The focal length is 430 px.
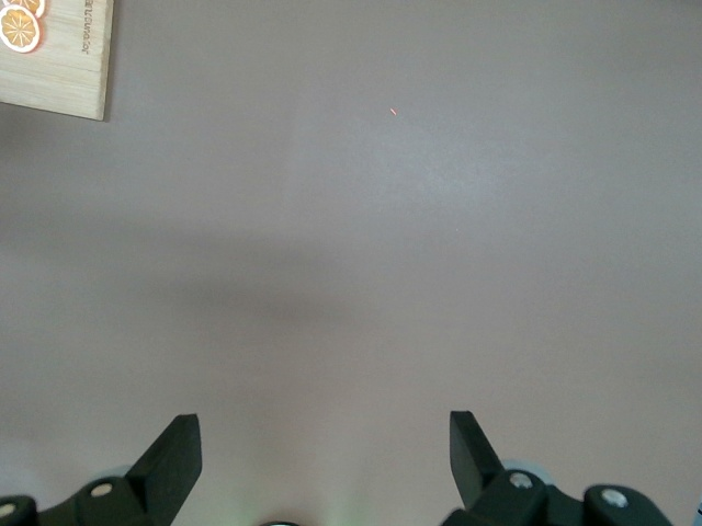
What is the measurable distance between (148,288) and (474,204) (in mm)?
510

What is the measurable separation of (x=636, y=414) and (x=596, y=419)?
6.5cm

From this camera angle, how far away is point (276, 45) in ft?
1.928

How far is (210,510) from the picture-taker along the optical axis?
71.8 cm

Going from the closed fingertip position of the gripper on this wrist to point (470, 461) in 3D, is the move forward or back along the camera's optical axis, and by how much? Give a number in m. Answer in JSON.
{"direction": "back", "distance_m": 0.041}

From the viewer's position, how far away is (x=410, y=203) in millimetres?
623

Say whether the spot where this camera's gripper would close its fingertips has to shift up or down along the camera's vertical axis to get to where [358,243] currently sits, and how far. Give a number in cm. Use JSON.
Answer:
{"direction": "up", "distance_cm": 9.1}

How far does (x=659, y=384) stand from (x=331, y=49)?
71.5 cm

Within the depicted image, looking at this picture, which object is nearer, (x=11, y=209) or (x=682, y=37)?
(x=682, y=37)

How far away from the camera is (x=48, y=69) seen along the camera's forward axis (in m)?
0.582

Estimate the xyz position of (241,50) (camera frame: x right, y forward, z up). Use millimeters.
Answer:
(-156, 590, 299)

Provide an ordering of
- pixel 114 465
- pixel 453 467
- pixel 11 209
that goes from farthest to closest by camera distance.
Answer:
1. pixel 114 465
2. pixel 11 209
3. pixel 453 467

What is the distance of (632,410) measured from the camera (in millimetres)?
675

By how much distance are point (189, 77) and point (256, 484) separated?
2.132 feet

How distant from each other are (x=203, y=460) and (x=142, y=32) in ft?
2.177

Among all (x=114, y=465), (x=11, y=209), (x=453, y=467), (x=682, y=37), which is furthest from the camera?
(x=114, y=465)

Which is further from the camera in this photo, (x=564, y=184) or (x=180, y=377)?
(x=180, y=377)

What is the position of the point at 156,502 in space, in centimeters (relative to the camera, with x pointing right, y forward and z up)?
(-5.8, 12.3, -6.9)

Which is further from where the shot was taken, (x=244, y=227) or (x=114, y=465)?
(x=114, y=465)

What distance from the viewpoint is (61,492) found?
0.716 metres

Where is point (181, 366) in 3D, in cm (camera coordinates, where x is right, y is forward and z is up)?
(-27.4, 67.3, -16.2)

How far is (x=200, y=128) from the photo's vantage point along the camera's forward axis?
60.9 cm

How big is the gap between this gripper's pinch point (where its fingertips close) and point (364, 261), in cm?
48.1

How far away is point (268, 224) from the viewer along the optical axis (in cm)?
63.2

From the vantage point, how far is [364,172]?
2.022 feet

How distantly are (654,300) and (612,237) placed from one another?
123 mm

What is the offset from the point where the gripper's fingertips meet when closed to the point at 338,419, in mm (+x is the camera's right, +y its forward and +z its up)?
(-14, 521, -190)
